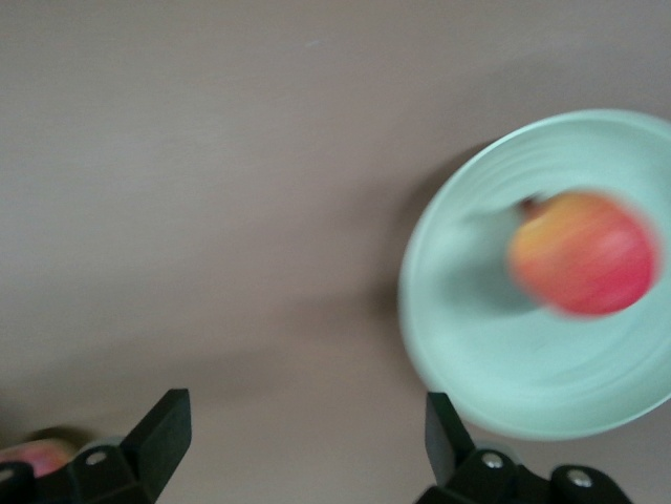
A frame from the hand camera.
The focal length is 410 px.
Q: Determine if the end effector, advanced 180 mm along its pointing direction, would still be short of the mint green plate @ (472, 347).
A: No
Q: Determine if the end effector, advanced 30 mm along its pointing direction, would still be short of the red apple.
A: Yes
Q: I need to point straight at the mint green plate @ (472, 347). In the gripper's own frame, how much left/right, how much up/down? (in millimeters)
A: Right 110 mm / down 23 mm
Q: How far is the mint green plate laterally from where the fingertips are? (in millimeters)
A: Right 110 mm
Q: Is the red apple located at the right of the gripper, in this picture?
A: Yes
